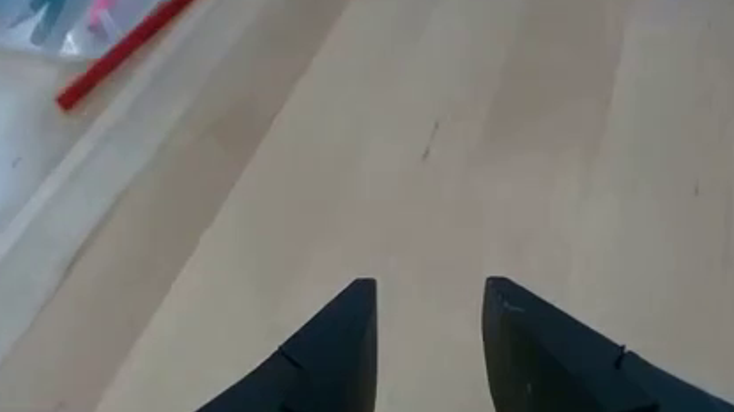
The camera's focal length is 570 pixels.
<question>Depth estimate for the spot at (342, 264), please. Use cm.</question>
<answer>~22.1 cm</answer>
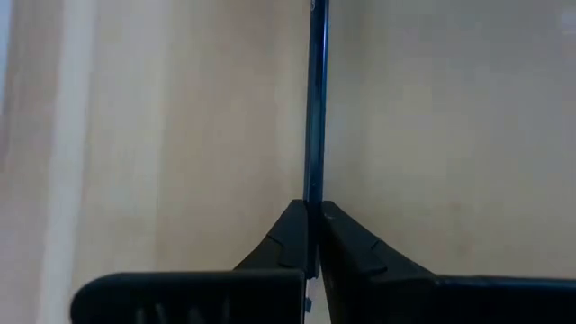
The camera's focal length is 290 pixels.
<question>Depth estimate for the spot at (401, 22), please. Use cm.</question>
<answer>~13.2 cm</answer>
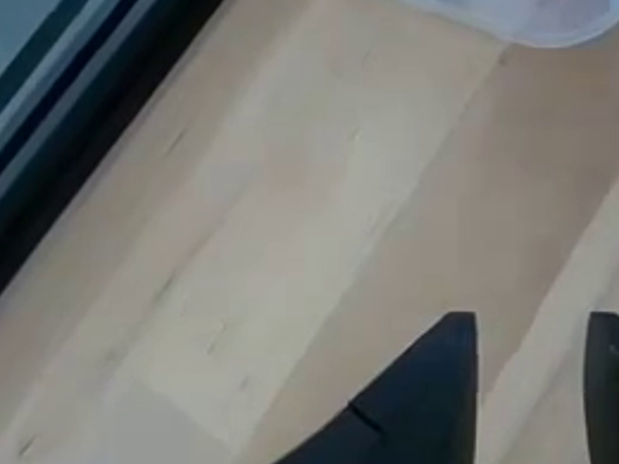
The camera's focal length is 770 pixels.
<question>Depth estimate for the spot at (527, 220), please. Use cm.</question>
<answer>~19.3 cm</answer>
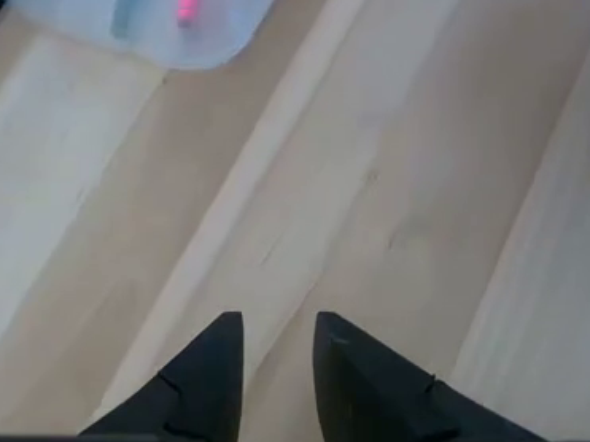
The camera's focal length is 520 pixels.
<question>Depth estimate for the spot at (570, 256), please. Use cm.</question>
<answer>~17.0 cm</answer>
